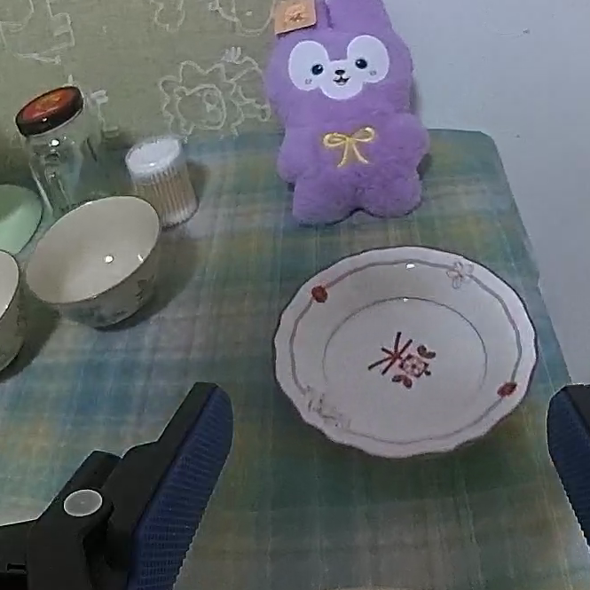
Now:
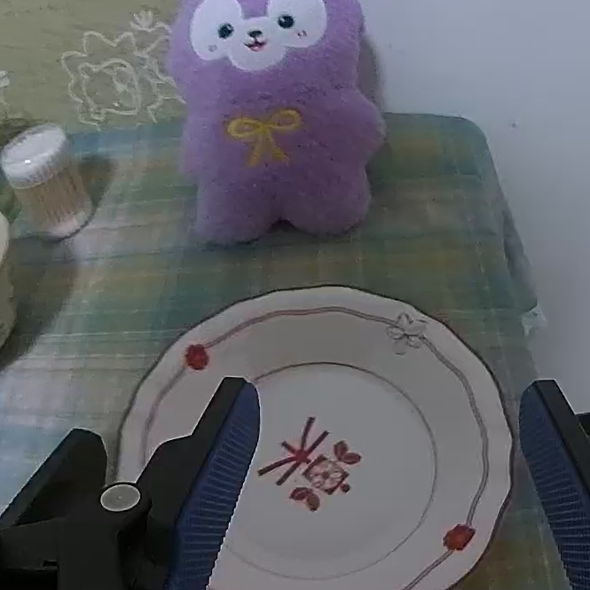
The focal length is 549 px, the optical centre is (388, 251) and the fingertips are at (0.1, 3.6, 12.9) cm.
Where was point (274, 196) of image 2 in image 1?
[357, 188]
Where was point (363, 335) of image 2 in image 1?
[430, 277]
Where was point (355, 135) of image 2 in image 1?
[411, 145]
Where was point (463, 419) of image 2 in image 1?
[502, 325]
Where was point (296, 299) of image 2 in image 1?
[384, 254]
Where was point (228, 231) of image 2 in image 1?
[321, 214]
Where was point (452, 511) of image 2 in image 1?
[500, 376]
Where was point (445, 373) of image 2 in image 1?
[488, 297]
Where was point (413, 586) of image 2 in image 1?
[482, 417]
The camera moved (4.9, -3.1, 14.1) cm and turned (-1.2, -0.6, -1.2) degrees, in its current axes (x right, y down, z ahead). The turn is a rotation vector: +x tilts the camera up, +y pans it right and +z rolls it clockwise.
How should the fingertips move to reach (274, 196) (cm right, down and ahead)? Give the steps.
In image 1: (357, 188)
Lens distortion: small
Without the rotation = (357, 188) rotated by (1.2, 0.6, 1.2) degrees = (364, 176)
Parallax in x = 364 - 274 = 90 px
Pixels from centre = 364 - 388 = -24 px
Depth = (focal length · move right - pixels from centre · move ahead) / parallax = (549 · 4.9 - (-24) · 14.1) / 90 = (2690.1 - (-338.4)) / 90 = 3028.5 / 90 = 33.6 cm
Right of the camera ≈ -7.1 cm
Down from the camera ≈ -3.5 cm
From the fingertips = (right, down, depth) - fingertips = (-7.1, -3.5, 33.6) - (0.1, 3.6, 12.9) = (-7.2, -7.1, 20.7) cm
Between the fingers? no
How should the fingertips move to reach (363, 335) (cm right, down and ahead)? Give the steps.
In image 1: (430, 277)
Lens distortion: small
Without the rotation = (430, 277) rotated by (1.2, 0.6, 1.2) degrees = (435, 266)
Parallax in x = 435 - 363 = 72 px
Pixels from centre = 435 - 388 = 47 px
Depth = (focal length · move right - pixels from centre · move ahead) / parallax = (549 · 4.9 - 47 · 14.1) / 72 = (2690.1 - 662.7) / 72 = 2027.4 / 72 = 28.2 cm
Right of the camera = (x - centre x) · depth / focal length = (363 - 388) · 28.2 / 549 = -1.3 cm
Down from the camera = (y - centre y) · depth / focal length = (335 - 251) · 28.2 / 549 = 4.3 cm
From the fingertips = (right, down, depth) - fingertips = (-1.3, 4.3, 28.2) - (0.1, 3.6, 12.9) = (-1.4, 0.7, 15.3) cm
Between the fingers? no
